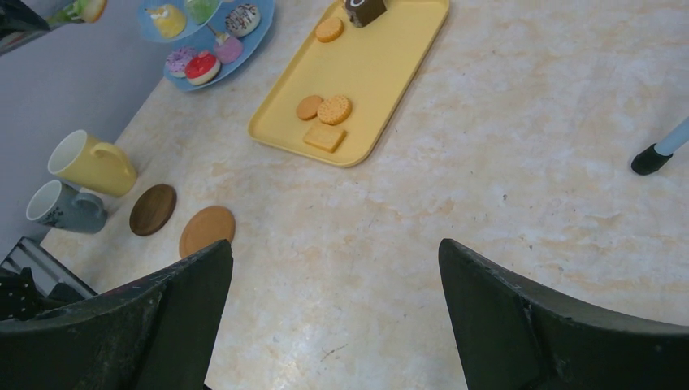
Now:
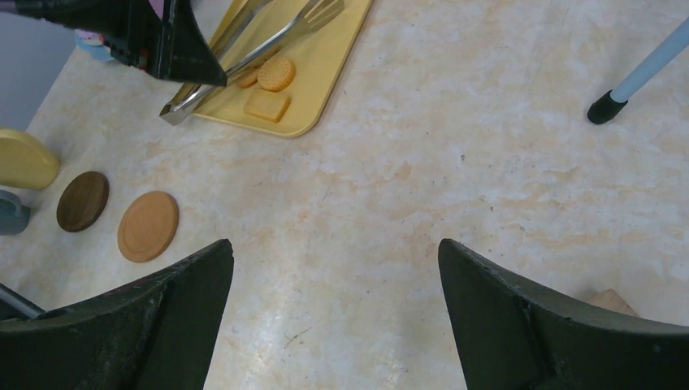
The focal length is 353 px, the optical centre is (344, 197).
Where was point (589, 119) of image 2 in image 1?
[633, 169]
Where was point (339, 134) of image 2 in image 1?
[388, 167]
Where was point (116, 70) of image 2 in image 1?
[194, 99]
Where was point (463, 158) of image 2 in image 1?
[505, 197]
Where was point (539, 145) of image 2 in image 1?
[581, 191]
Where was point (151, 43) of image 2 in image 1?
moved
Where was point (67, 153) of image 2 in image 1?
[143, 168]
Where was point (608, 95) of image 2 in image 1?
[653, 148]
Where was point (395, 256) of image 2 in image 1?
[433, 284]
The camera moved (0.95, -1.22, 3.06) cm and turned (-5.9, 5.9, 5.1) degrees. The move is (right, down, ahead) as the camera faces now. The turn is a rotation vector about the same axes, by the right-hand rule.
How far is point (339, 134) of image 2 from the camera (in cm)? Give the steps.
In image 1: (388, 167)
Lens distortion: small
With the camera's turn undone = (388, 167) rotated by (5.9, -5.9, -5.1) degrees = (347, 128)
Shift in x = 347 − 339 = 8 px, too small to triangulate
Depth ≈ 38.9 cm
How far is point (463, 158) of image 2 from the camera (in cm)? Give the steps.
In image 1: (505, 197)
Lens distortion: small
With the camera's turn undone = (505, 197) rotated by (5.9, -5.9, -5.1) degrees = (462, 149)
Shift in y = 149 − 158 = -9 px, too small to triangulate
Depth ≈ 33.3 cm
